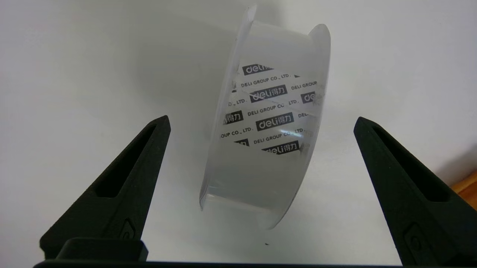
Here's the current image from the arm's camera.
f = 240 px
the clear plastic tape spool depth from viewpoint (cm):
8.5
